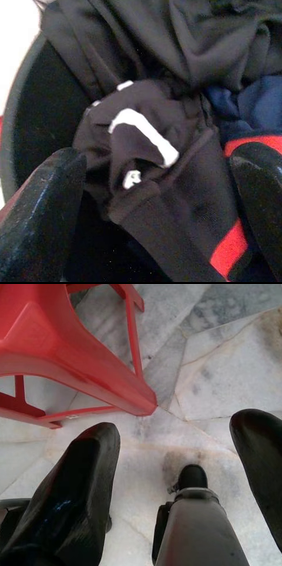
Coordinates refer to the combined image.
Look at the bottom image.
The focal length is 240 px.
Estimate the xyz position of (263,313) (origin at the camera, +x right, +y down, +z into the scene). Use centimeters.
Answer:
(30.9, -28.2, 59.2)

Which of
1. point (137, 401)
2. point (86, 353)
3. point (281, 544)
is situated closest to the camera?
point (281, 544)

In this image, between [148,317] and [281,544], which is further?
[148,317]

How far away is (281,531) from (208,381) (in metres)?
0.577

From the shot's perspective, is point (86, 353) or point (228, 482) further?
point (228, 482)

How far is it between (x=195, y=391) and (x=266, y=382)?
0.577 feet

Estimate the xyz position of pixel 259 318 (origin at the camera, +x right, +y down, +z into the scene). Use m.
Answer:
(0.301, -0.269, 0.594)

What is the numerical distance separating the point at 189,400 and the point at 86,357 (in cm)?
37.8

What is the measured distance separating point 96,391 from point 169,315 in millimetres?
395

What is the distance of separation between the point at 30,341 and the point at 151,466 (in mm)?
473

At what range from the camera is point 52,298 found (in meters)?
0.248

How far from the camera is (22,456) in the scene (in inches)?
28.60

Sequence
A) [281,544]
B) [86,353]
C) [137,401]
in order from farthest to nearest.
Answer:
[137,401] → [86,353] → [281,544]

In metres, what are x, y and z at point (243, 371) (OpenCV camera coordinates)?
(0.262, -0.137, 0.599)

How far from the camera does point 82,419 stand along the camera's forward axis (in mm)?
683

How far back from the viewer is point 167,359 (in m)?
0.639

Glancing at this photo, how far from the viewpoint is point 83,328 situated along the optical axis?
305 mm

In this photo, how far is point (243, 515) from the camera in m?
0.584

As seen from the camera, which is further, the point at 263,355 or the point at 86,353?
the point at 263,355

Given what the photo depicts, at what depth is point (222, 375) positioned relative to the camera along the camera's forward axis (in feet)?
1.996

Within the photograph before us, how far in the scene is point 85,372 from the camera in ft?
1.009

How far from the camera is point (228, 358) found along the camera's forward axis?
0.606 meters

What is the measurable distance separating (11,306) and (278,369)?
0.589 m
